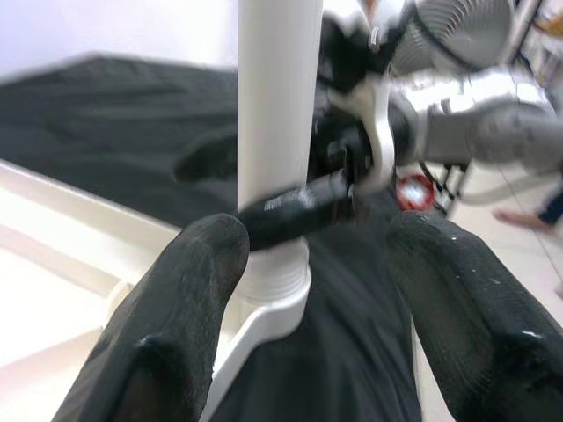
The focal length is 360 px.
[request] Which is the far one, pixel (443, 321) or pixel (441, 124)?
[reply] pixel (441, 124)
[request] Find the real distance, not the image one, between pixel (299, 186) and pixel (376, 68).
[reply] 0.073m
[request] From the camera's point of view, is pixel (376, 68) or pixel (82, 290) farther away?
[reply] pixel (82, 290)
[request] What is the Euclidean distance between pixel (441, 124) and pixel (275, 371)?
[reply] 0.193m
